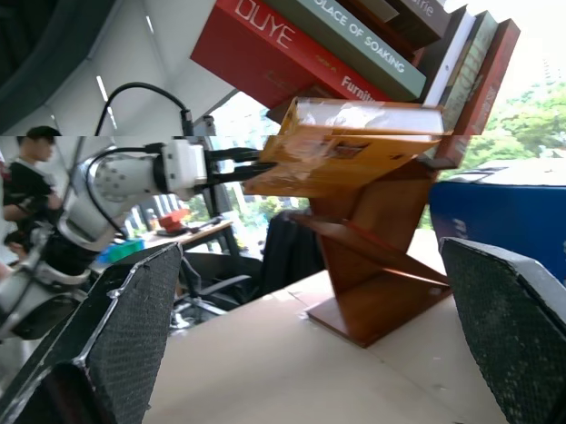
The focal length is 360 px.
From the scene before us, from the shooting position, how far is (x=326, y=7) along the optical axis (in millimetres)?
379

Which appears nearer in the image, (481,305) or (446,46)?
(481,305)

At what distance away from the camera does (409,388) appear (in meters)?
0.384

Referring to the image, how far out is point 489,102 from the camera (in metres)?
0.482

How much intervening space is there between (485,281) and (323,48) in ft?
1.278

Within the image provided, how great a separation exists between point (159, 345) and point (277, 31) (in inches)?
14.92

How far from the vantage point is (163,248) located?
0.303 feet

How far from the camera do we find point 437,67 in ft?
1.489

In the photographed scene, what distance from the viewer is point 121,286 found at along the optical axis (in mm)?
68

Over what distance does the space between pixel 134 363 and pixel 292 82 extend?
418 mm

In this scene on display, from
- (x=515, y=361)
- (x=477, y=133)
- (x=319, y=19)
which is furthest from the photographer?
(x=477, y=133)

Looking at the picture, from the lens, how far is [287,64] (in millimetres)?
409

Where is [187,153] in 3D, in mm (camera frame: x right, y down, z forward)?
(-104, -63, 391)

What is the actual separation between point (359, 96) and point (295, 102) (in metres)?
0.146

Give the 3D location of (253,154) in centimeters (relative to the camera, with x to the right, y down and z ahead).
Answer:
(-3.5, -6.7, 42.3)

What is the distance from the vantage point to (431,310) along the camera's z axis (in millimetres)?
504

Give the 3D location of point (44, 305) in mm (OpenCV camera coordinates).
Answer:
(-276, 108, 407)

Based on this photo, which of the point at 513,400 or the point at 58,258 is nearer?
the point at 513,400

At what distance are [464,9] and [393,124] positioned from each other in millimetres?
242

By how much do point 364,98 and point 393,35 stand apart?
94mm

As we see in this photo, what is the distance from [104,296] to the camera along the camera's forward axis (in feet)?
0.218

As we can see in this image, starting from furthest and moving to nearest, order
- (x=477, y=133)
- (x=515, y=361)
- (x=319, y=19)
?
(x=477, y=133) → (x=319, y=19) → (x=515, y=361)

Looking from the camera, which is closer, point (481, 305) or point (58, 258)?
point (481, 305)
